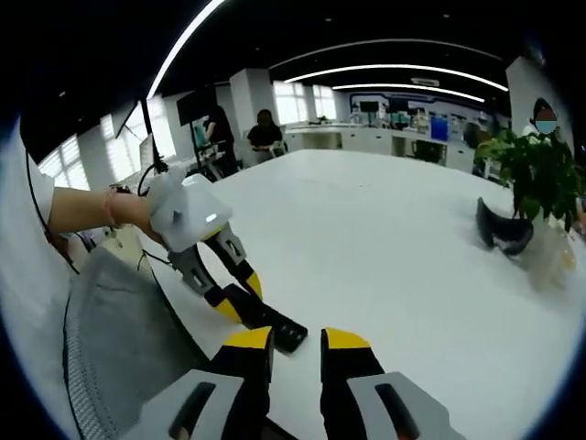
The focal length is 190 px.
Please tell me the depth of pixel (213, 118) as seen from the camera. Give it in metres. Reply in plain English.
Estimated at 2.00 m.

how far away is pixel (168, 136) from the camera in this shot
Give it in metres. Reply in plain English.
It's roughly 2.92 m from the lens.

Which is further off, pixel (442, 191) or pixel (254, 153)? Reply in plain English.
Pixel (254, 153), by depth.

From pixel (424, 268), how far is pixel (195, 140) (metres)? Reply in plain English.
About 2.05 m, straight-line.

